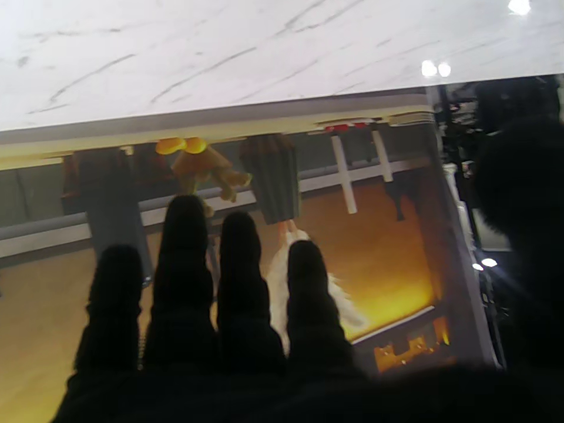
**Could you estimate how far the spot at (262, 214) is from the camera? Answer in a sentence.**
The estimated depth of the spot at (262, 214) from the camera is 67.1 centimetres.

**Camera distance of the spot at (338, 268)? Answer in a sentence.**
The image puts the spot at (338, 268) at a depth of 74.4 centimetres.

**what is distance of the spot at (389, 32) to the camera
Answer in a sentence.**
The image puts the spot at (389, 32) at a depth of 28.0 centimetres.

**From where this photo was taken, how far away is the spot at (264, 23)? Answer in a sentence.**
Looking through the camera, the spot at (264, 23) is about 23.2 centimetres away.

